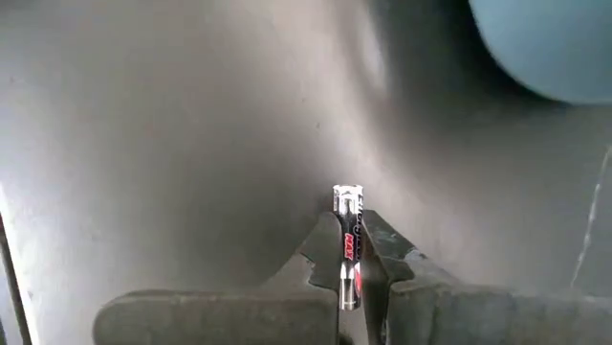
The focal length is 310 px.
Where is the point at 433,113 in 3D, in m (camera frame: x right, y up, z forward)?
(0.053, 0.026, 0.132)

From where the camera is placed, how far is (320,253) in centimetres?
7.2

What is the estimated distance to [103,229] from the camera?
0.425ft

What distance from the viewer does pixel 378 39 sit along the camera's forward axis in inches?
5.33

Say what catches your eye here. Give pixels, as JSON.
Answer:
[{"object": "blue bin", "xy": [544, 43]}, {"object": "single battery", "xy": [348, 243]}]

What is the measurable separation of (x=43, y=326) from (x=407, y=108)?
178 millimetres

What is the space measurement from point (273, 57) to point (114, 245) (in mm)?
105

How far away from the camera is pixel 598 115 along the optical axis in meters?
0.134

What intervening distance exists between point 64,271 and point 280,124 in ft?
0.361

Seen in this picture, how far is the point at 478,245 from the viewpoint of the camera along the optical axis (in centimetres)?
13.0

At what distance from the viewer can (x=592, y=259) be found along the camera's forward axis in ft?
0.426

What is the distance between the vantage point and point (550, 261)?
5.11 inches

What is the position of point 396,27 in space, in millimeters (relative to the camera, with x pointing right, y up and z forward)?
(38, 64, 135)

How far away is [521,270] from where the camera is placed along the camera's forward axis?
130 mm

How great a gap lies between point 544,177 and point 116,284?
0.187 meters
